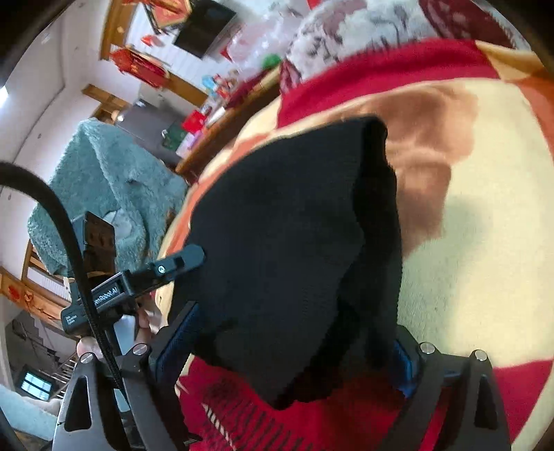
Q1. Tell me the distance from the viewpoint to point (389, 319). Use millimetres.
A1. 77

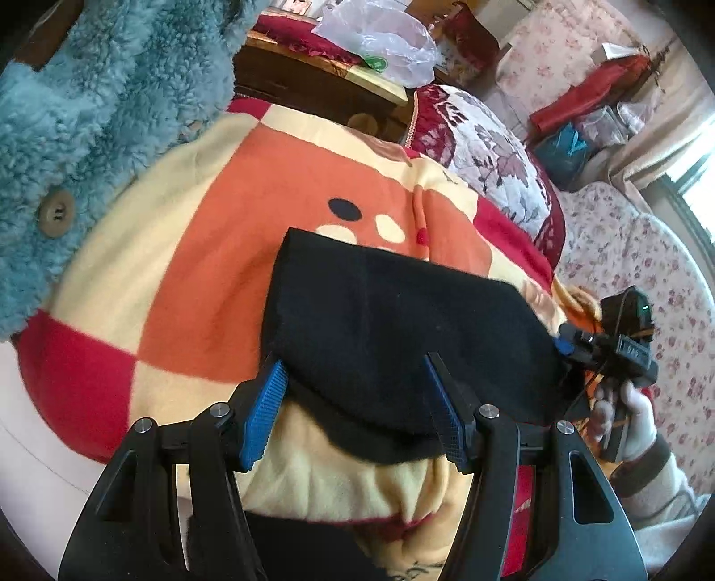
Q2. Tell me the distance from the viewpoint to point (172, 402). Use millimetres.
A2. 113

